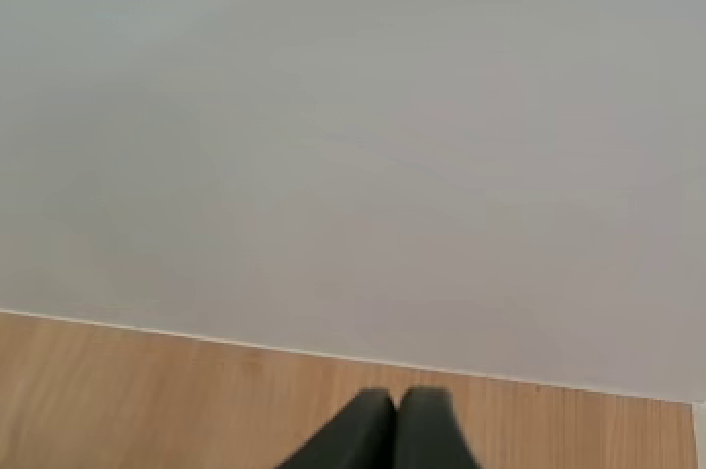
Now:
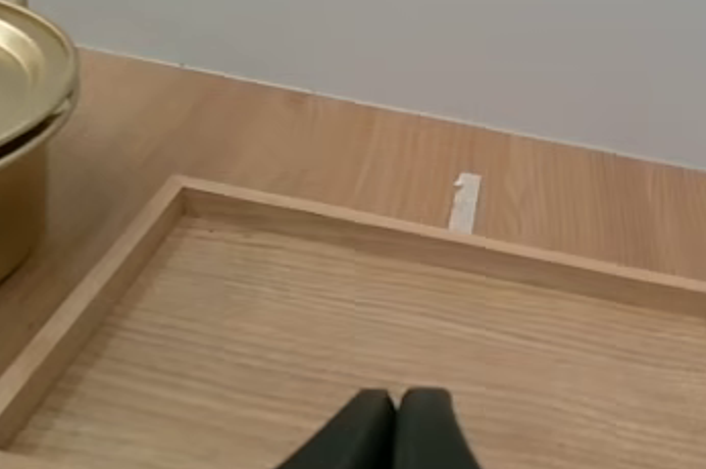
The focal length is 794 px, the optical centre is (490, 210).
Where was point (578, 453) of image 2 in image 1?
out of view
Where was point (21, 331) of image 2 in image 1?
out of view
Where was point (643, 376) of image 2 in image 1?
out of view
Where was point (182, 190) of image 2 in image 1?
out of view
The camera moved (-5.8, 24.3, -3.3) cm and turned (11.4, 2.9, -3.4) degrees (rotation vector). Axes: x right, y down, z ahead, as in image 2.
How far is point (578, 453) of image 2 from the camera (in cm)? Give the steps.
In image 1: out of view, so can't triangulate
Depth: about 28.1 cm
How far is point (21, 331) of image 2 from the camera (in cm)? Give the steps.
In image 1: out of view, so can't triangulate
Depth: about 29.2 cm
